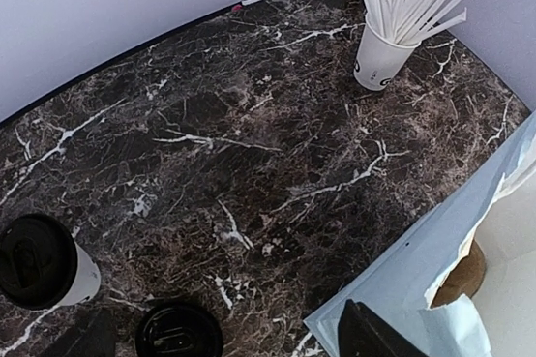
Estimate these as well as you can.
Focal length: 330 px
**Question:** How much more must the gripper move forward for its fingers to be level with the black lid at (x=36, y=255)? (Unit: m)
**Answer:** 0.122 meters

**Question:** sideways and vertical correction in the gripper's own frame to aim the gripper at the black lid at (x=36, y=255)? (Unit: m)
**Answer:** left 0.160 meters and down 0.094 meters

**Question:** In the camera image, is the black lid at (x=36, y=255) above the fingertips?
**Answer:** yes

